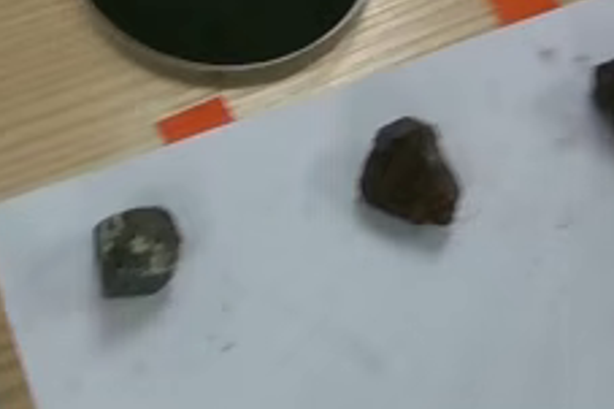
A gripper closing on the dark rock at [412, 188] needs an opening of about 0.9 inches.
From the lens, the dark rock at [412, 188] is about 10.5 inches away.
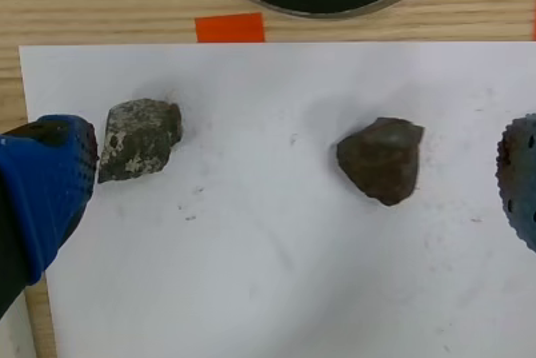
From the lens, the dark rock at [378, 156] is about 5.9 inches away.
